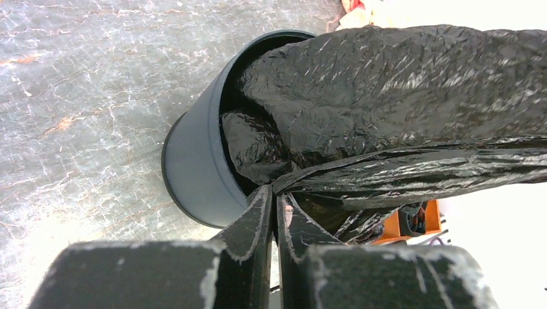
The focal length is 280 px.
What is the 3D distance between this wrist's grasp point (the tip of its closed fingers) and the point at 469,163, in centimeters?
10.6

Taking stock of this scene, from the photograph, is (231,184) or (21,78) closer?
(231,184)

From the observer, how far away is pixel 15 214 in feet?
1.166

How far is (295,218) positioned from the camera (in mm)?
96

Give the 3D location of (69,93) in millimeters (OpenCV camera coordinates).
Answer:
(-306, -92, 405)

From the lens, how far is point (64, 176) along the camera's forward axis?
387 millimetres

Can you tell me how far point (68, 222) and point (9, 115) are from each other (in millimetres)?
161

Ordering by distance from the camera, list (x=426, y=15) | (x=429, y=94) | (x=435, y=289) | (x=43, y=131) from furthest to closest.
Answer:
(x=426, y=15) > (x=43, y=131) > (x=429, y=94) > (x=435, y=289)

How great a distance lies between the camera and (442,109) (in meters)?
0.177

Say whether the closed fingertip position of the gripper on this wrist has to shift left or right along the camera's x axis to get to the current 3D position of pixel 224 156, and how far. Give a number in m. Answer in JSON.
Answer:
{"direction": "left", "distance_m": 0.044}

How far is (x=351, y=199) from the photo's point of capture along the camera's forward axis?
0.149 m

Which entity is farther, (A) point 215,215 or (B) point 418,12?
(B) point 418,12

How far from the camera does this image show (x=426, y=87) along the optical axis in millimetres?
183

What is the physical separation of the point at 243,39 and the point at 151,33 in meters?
0.177

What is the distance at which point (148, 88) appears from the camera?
0.462 m

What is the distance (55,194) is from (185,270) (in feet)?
1.500

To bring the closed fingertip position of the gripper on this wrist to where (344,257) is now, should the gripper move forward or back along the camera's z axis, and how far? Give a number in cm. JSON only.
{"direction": "back", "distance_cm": 11.7}

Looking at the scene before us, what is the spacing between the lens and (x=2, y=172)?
356mm

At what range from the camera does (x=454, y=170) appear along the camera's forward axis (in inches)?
5.92

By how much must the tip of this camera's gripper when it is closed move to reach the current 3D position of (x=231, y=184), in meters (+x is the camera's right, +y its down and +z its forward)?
(-0.039, 0.007, 0.097)

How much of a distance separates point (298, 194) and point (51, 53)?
45.9 cm

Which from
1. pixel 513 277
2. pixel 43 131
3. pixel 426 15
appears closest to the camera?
pixel 43 131

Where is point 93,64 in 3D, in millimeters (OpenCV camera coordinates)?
(-285, -142, 427)

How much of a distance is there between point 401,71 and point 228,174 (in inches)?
6.18

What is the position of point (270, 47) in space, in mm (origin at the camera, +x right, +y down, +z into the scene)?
(-8, -117, 302)

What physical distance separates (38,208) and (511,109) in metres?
0.511

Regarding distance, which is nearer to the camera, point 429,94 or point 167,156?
point 429,94
